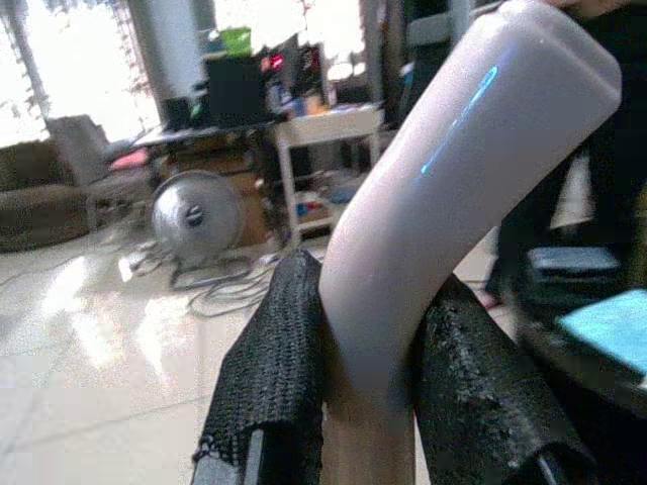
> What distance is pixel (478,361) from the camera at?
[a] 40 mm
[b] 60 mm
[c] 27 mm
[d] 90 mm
b
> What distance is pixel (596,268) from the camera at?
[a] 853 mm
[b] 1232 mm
a
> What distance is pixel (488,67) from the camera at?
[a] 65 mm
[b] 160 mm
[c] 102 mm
a
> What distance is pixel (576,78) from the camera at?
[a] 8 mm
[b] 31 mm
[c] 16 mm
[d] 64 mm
d
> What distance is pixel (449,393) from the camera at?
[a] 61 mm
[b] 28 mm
a
